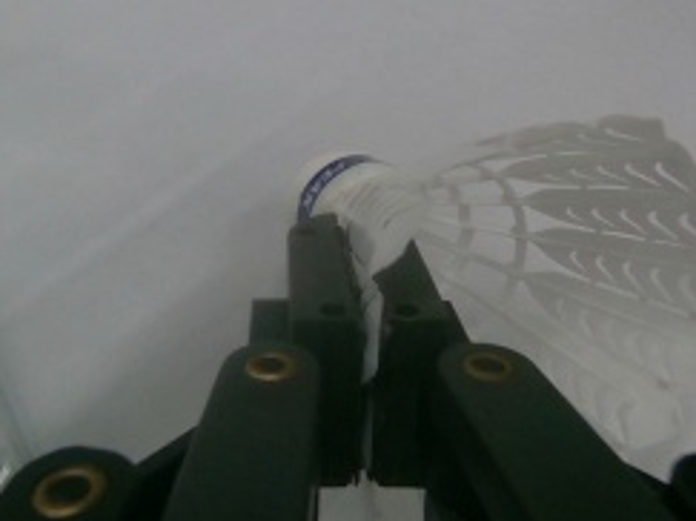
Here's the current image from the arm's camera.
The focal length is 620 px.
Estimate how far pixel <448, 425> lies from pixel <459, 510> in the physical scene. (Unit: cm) around 1.0 cm
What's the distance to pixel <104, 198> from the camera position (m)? around 0.162 m
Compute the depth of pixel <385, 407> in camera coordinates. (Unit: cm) around 8.0 cm
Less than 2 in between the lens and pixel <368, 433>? nope
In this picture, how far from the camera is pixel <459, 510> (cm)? around 7.1 cm
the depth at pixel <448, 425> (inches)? around 2.7 in
